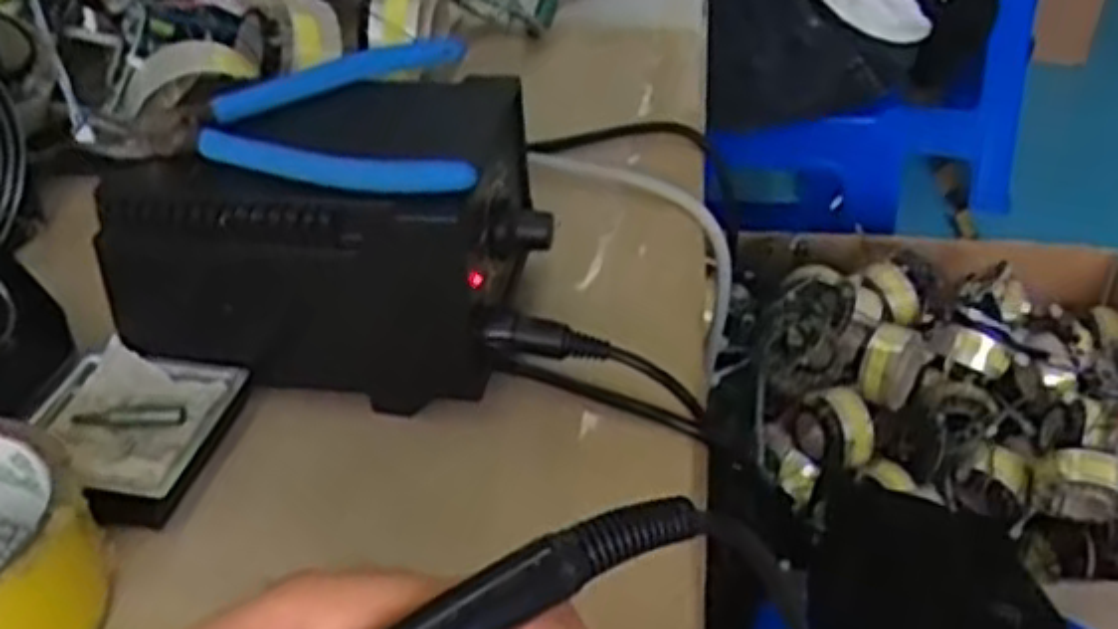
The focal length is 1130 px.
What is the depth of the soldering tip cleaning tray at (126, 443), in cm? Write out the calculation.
Opposite edges: (211, 364), (103, 524)
Physical size ≈ 6.9 cm
Size in the image = √((211 - 103)² + (524 - 364)²) = 193 px
Distance from the camera = focal length · physical size / size in the image = 1130 · 6.9 / 193 = 40.4 cm
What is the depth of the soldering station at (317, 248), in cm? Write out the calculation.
Opposite edges: (94, 243), (551, 243)
Physical size ≈ 17.5 cm
Size in the image = 551 - 94 = 457 px
Distance from the camera = focal length · physical size / size in the image = 1130 · 17.5 / 457 = 43.3 cm
